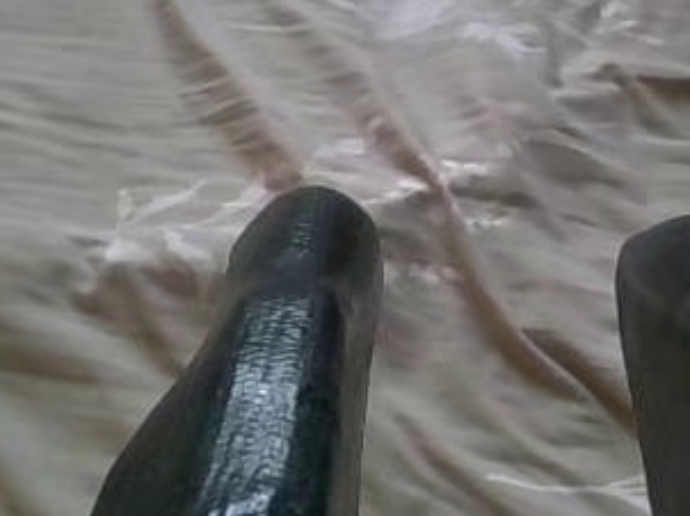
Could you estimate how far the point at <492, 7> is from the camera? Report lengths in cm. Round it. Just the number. 58
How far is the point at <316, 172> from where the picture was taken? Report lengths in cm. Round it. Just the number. 50
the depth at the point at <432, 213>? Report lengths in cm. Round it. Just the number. 48
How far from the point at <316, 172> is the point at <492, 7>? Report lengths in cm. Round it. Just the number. 18
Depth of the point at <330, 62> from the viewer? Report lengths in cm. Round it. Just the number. 55
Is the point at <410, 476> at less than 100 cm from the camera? yes
